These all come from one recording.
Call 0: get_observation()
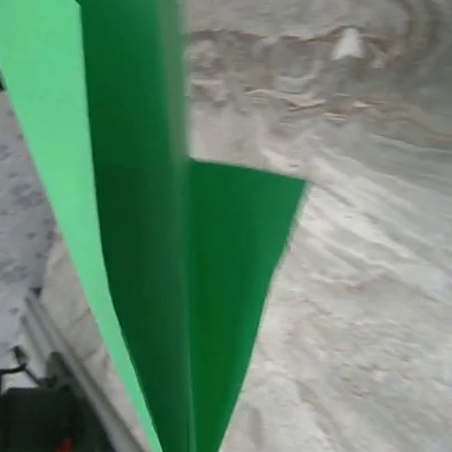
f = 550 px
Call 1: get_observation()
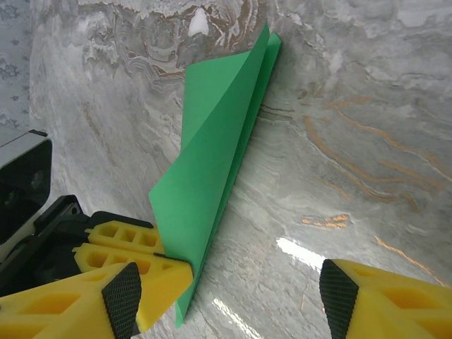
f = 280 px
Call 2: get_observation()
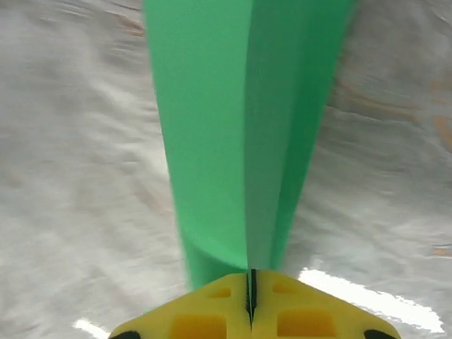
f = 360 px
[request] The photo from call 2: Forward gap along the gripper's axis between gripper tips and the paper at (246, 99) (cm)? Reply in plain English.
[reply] Looks like 7.8 centimetres.
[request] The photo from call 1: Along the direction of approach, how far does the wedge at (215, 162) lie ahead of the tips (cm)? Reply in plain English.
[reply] 5.6 centimetres or so.
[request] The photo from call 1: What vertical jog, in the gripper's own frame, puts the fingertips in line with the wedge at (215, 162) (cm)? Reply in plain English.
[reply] That's 1.7 centimetres up, gripper frame.
